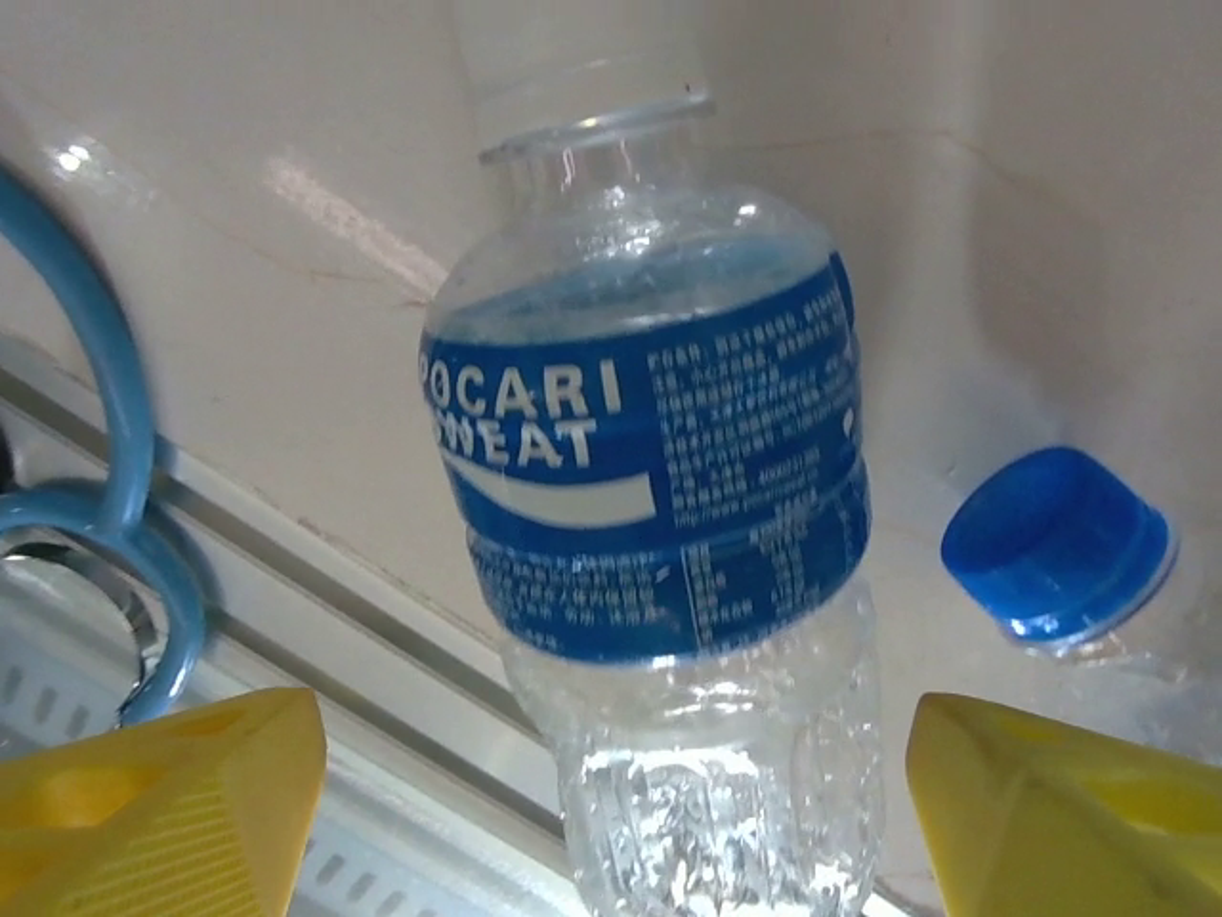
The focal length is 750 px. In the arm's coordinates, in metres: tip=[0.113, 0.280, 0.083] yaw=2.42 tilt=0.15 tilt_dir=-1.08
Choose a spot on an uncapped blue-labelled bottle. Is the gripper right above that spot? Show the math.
Uncapped blue-labelled bottle: at (650, 516)
Spot straight below the gripper: (627, 678)
Offset right in the image ≈ 0.002 m
Offset up in the image ≈ 0.026 m
Image right, in the arm's axes = (cos(yaw), sin(yaw)) = (cos(2.42), sin(2.42)) = (-0.751, 0.661)
Image up, in the arm's axes = (-sin(yaw), cos(yaw)) = (-0.661, -0.751)
Move = offset right × image right + offset up × image up = 0.002 × (-0.751, 0.661) + 0.026 × (-0.661, -0.751) = (-0.019, -0.018) m
Goal = tip + move = (0.113, 0.280) + (-0.019, -0.018) = (0.094, 0.262) m
Distance to move = √((-0.019)² + (-0.018)²) = 0.026 m
Lined up (within 0.02 m)? 0.026 ≥ 0.02, so no
